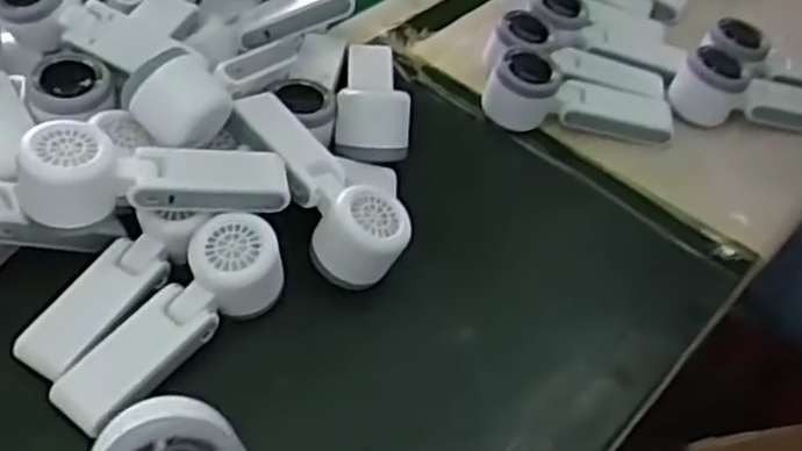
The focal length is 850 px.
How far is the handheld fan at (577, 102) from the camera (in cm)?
74.1
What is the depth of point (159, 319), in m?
0.524
